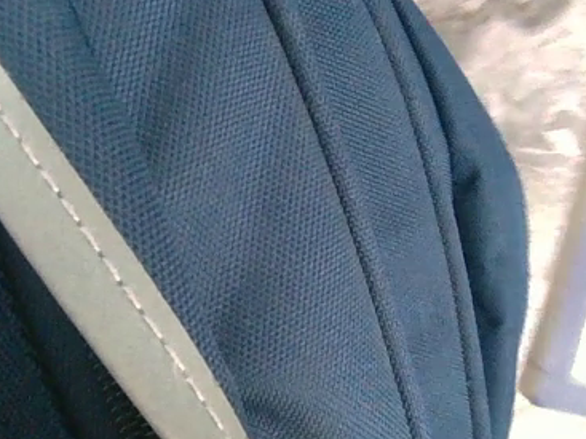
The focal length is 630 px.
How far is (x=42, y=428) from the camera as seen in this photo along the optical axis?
0.268ft

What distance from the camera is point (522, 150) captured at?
44.7 cm

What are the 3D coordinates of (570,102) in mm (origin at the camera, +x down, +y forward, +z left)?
(-85, 481, -203)

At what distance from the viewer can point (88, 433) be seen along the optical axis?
8.3 centimetres

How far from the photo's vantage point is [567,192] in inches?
18.31

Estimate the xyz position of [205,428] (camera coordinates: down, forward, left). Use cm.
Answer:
(2.3, 6.7, 1.0)

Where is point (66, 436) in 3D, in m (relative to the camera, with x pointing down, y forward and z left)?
(0.030, 0.082, 0.031)

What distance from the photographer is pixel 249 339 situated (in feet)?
0.328

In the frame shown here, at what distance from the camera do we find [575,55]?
491 mm

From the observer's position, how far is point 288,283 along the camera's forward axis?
0.106 metres

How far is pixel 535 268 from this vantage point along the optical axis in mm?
436

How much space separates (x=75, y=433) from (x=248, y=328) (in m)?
0.031

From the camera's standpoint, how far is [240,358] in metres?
0.098
